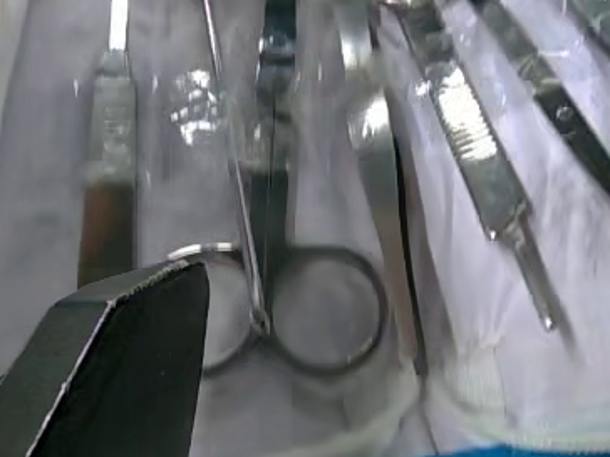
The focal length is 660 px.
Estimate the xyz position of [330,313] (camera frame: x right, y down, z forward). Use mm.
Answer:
(5, 15, 118)

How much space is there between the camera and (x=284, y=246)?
126 mm

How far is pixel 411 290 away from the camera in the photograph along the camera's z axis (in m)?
0.117

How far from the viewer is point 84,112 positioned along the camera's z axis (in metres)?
0.153

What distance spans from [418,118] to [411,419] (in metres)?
0.068

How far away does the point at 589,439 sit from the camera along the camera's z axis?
9.8 centimetres

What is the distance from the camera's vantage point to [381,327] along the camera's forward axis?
0.113 meters

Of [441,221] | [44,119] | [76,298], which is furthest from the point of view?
[44,119]

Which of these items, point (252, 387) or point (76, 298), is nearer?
point (76, 298)

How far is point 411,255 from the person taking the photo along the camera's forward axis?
0.121 m

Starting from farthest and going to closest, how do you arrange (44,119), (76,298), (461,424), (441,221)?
(44,119)
(441,221)
(461,424)
(76,298)

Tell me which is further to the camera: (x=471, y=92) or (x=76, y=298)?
(x=471, y=92)

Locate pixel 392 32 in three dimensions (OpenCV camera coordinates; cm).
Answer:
(2.2, -4.9, 16.4)

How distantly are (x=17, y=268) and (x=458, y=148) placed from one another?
90 mm

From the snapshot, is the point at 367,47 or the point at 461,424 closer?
the point at 461,424

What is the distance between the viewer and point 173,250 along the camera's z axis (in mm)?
130

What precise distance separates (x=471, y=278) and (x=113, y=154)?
80 mm

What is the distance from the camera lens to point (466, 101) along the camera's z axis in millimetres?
144

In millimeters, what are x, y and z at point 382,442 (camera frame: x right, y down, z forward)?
(12, 34, 103)

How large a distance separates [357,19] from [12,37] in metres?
0.087

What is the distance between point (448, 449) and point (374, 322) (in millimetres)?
25

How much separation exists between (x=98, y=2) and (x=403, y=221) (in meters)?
0.109

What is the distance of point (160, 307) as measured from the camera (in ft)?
0.262
